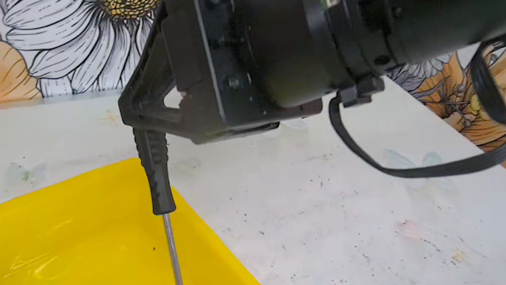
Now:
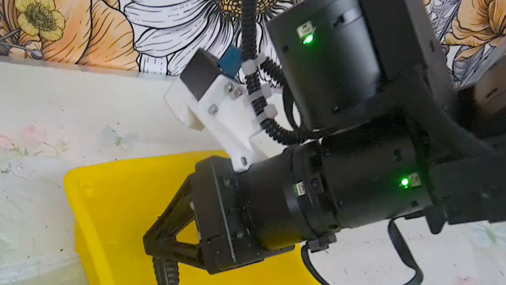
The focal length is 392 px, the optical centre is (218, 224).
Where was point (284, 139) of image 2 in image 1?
moved
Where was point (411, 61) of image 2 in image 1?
moved
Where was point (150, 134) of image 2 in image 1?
[60, 160]
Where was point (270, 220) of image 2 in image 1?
moved
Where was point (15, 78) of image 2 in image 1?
out of view
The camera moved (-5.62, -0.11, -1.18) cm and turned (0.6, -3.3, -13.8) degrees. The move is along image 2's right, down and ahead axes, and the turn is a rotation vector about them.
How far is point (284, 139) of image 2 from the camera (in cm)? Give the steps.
Match in image 1: it moved, so can't triangulate
Depth by eye ≈ 25.9 cm
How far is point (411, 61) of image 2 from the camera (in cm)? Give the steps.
Match in image 1: it moved, so can't triangulate
Depth by eye ≈ 17.8 cm
